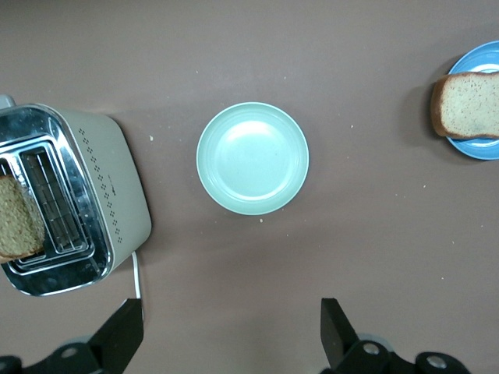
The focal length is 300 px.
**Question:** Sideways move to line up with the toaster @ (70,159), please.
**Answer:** 0.217 meters to the left

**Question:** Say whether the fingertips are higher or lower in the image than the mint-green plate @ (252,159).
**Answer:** lower

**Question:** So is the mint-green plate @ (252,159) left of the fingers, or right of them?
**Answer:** right

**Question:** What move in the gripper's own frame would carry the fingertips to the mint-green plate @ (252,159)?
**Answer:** 0.010 meters to the right, then 0.084 meters up, then 0.392 meters forward

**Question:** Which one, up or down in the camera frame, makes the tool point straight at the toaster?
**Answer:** up

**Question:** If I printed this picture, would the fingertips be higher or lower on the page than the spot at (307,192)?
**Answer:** lower

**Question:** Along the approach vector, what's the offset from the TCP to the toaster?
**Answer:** 0.219 meters

